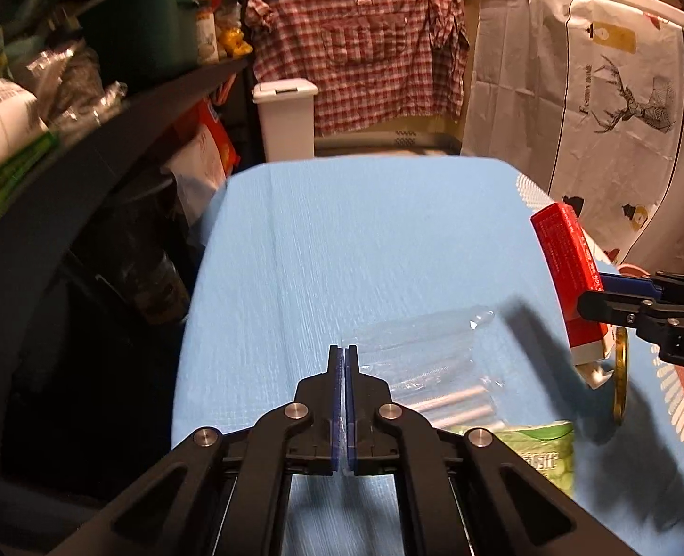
The camera's distance to the point at 521,258 comes out to 26 centimeters.
In this photo, of the point at 310,204 and the point at 565,354, the more distant one is the point at 310,204.
From the lens, the point at 216,444 is about 6 centimeters away.
The camera's distance to the point at 180,330 comes out to 35 centimeters.
Measured from the camera, the point at 572,315 is 14 centimeters away.
The distance of the point at 180,330 from the point at 521,258 is about 43 centimeters.
The z-distance from the camera to the point at 557,251 is 15 centimeters.
The real-world distance between the point at 310,204 and the point at 216,444 is approximately 27 centimeters.
